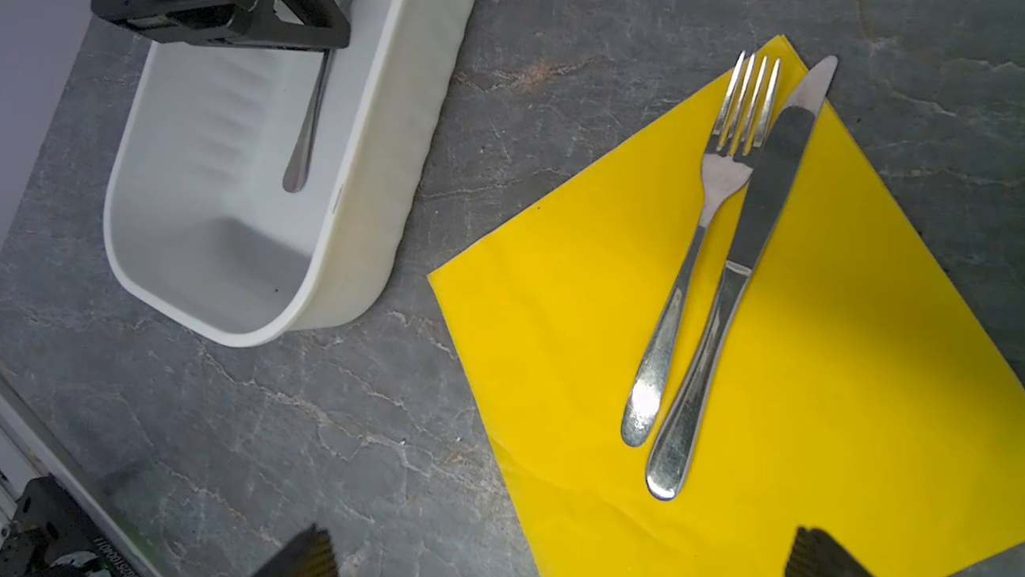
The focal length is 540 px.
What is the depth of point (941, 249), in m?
0.206
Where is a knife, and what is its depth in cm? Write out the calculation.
Position in the image: (781, 155)
Endpoints: (656, 498), (813, 66)
Size in pixels = √((813 - 656)² + (498 - 66)²) = 460 px
Physical size ≈ 18.5 cm
Distance = focal length × physical size / size in pixels = 540 × 18.5 / 460 = 21.7 cm
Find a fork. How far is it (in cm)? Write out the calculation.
Position in the image: (738, 132)
Endpoints: (628, 445), (766, 57)
Size in pixels = √((766 - 628)² + (445 - 57)²) = 412 px
Physical size ≈ 17.1 cm
Distance = focal length × physical size / size in pixels = 540 × 17.1 / 412 = 22.4 cm
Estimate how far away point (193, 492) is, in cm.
33.1
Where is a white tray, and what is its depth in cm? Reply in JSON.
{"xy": [252, 261], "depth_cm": 33.3}
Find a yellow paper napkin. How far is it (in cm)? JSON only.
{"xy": [871, 433], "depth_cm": 20.4}
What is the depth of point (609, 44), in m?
0.268
